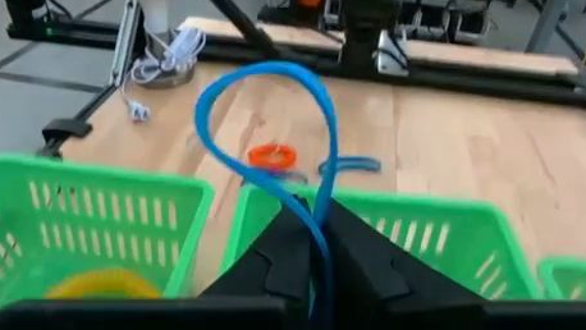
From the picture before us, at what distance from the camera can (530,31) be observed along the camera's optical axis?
2.998 meters

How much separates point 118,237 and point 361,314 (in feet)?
0.544

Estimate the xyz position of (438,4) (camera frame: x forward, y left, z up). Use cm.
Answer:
(215.3, -75.8, 84.2)

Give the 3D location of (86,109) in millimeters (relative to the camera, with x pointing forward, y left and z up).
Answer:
(565, 294, 79)

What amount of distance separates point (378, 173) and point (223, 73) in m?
0.311

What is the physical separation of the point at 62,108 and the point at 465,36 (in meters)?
2.146

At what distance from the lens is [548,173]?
523 mm

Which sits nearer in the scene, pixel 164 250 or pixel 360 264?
pixel 360 264

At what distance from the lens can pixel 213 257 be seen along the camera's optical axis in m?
0.397

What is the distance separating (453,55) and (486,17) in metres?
1.736

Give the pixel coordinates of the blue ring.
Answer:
(274, 120)

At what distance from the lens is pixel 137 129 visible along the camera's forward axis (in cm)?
53.8

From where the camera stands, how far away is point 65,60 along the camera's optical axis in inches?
92.74

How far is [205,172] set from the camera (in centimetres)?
48.7

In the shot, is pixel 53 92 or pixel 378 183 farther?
pixel 53 92

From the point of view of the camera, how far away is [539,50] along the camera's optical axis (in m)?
2.521

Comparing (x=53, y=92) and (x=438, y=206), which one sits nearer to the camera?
(x=438, y=206)

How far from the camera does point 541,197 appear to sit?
0.489 metres
